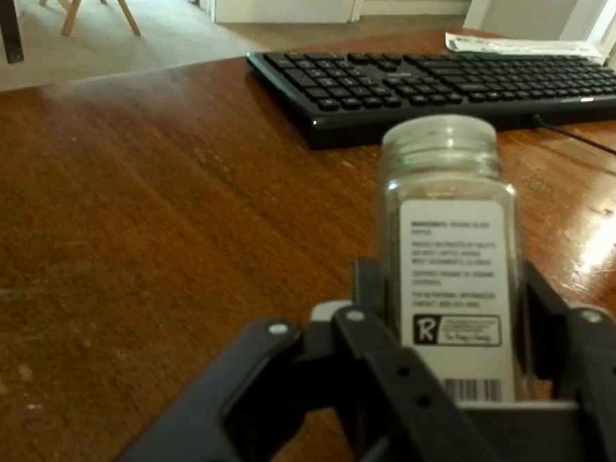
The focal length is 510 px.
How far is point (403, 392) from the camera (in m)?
0.09
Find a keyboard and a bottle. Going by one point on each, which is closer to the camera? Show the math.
Keyboard: at (348, 95), depth: about 38.0 cm
Bottle: at (449, 250), depth: about 14.5 cm
Compare the depths: 14.5 < 38.0
Closer to the camera: bottle
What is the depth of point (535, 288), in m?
0.14
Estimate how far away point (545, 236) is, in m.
0.34
